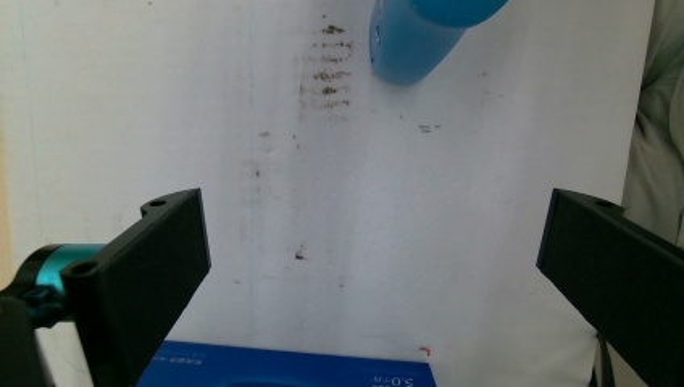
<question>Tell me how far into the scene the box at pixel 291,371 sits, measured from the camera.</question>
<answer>27.6 cm</answer>
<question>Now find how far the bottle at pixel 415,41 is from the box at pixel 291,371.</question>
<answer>25.2 cm</answer>
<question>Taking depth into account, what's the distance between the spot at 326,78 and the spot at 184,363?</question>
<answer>25.0 cm</answer>
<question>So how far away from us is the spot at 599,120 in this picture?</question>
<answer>27.2 cm</answer>
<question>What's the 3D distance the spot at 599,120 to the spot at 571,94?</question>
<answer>3.0 cm</answer>
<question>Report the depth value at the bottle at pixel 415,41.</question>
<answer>16.0 cm</answer>
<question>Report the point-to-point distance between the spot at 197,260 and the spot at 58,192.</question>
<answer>27.4 cm</answer>
